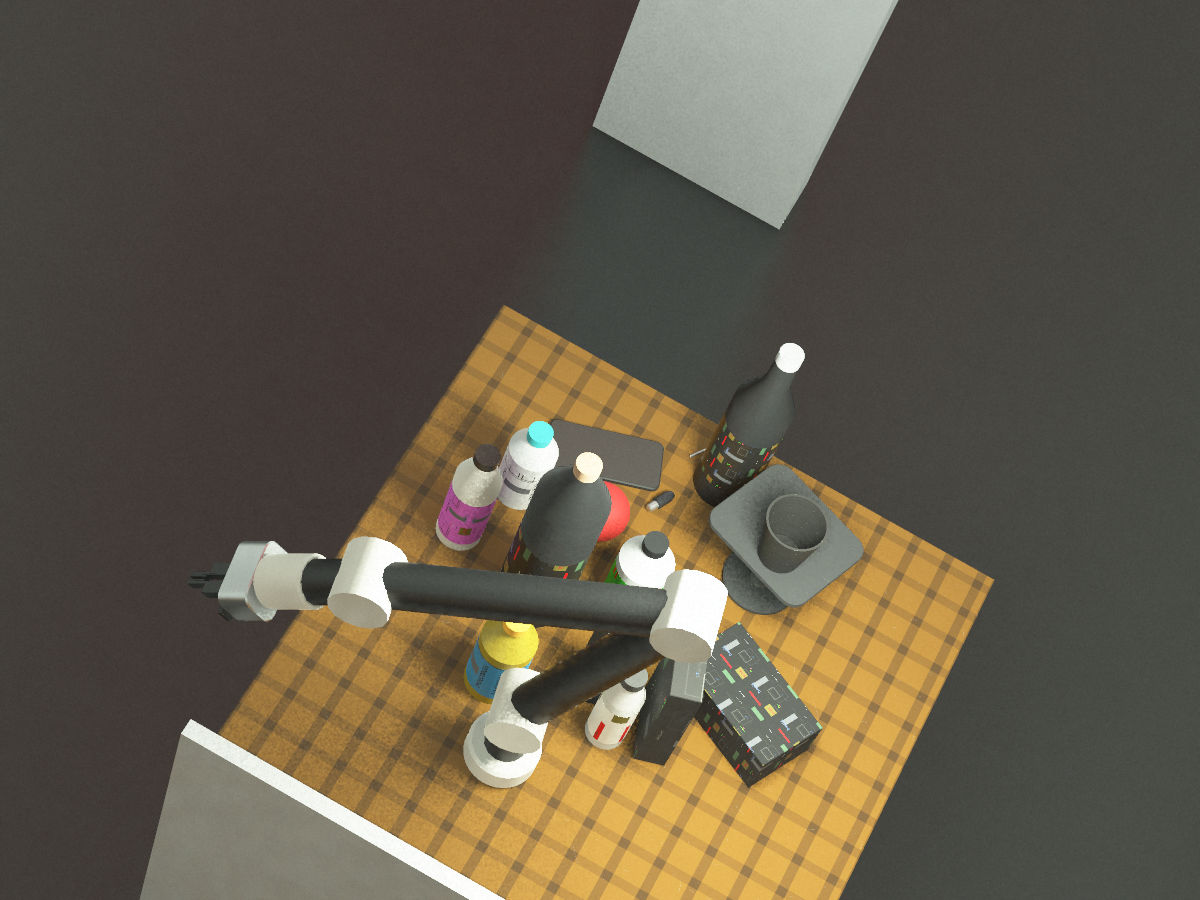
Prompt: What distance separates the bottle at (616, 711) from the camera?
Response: 317 cm.

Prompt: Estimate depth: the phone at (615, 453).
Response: 345 cm.

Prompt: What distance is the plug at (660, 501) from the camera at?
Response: 342 cm.

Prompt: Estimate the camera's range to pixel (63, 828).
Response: 400 cm.

